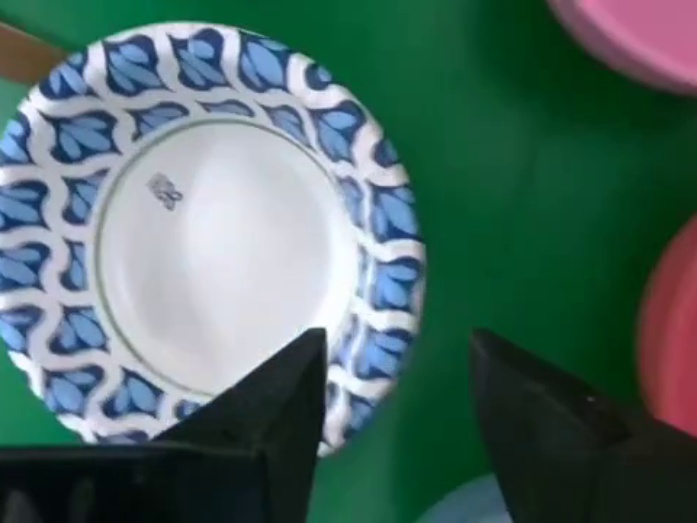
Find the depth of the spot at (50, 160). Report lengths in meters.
0.195 meters
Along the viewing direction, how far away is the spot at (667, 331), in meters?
0.144 meters
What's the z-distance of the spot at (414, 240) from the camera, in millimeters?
171 millimeters
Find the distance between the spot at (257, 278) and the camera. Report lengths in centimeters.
22.1 centimeters
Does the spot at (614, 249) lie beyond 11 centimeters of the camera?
Yes
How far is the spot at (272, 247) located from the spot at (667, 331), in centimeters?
15.6 centimeters
